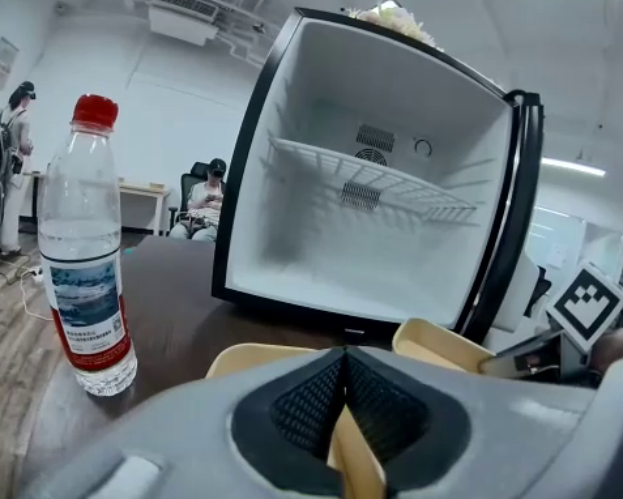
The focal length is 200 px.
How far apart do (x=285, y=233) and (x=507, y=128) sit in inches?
19.54

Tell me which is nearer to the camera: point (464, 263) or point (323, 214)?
point (464, 263)

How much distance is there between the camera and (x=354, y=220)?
1.506 ft

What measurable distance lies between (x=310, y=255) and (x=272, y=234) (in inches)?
4.23

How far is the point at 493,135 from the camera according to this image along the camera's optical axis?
232mm

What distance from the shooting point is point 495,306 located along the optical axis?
0.224 meters

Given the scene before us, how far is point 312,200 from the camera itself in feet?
1.489

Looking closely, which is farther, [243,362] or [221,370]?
[243,362]

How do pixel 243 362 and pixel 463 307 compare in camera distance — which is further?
pixel 463 307

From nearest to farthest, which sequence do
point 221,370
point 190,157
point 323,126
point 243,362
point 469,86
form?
point 221,370 → point 243,362 → point 469,86 → point 323,126 → point 190,157

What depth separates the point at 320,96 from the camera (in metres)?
0.386

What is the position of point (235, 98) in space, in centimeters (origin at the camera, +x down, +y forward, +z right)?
(-227.9, 256.6, -123.5)

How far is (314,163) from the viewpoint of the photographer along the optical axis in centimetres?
35.7

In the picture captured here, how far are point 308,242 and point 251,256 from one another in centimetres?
17.0

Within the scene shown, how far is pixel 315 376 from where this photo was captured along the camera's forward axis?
0.079 metres

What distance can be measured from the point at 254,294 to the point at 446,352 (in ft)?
0.940

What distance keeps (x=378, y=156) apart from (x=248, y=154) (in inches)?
12.17

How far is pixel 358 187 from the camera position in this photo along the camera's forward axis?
444 mm

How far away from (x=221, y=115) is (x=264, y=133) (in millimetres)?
3237

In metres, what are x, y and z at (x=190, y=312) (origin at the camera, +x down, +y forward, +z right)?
(0.092, 0.270, -0.181)

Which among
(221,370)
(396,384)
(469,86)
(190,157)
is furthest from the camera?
(190,157)

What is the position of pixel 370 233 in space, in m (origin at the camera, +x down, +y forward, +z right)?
(-0.040, 0.463, 0.142)

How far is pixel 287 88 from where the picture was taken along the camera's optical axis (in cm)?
25.3
